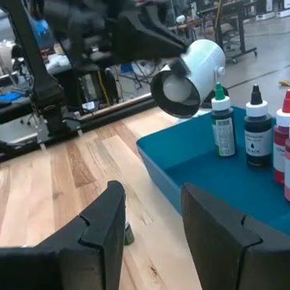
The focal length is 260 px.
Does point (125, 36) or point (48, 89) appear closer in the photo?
point (125, 36)

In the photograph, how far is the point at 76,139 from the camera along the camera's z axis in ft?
2.315

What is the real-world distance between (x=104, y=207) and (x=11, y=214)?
0.430 m

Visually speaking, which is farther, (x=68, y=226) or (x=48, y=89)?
(x=48, y=89)

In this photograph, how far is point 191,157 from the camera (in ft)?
1.538

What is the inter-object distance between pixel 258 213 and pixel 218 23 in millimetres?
5021

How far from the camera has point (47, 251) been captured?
0.116ft

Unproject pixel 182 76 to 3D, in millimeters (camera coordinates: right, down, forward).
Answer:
(70, -130, 503)

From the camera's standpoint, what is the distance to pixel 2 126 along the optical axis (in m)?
1.093

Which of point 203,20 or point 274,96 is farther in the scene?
point 203,20

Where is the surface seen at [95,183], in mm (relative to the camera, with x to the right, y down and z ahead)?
(-90, 69, 467)

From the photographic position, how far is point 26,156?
67.6 centimetres

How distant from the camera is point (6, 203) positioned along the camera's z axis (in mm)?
475

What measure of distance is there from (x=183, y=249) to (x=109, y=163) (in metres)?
0.274

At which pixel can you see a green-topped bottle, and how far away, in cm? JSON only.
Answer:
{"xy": [221, 121], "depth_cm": 42.3}

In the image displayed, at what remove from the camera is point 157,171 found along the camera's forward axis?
357 millimetres

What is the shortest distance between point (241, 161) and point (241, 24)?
17.160 ft

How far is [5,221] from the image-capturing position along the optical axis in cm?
42.3
